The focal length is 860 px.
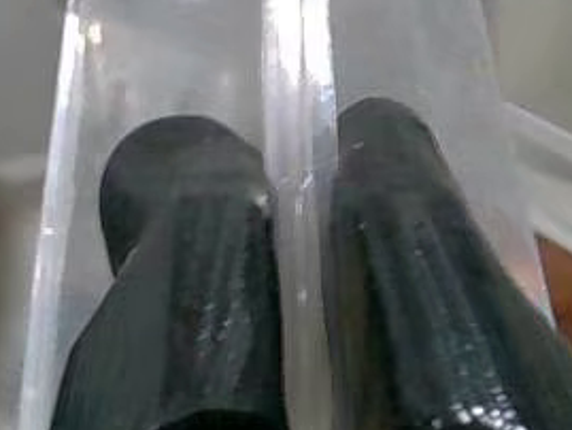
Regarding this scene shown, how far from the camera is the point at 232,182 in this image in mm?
79

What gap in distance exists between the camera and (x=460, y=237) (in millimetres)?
71

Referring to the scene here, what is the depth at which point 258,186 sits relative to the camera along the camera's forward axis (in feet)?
0.261

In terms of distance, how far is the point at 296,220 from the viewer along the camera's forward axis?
3.24 inches

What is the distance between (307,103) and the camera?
0.088 m

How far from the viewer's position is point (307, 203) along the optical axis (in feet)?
0.273

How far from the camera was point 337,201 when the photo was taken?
3.18 inches

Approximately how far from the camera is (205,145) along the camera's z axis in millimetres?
85

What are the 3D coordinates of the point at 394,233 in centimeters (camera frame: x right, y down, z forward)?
(0.9, 0.1, 7.1)

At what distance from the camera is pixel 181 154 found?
8.5 centimetres
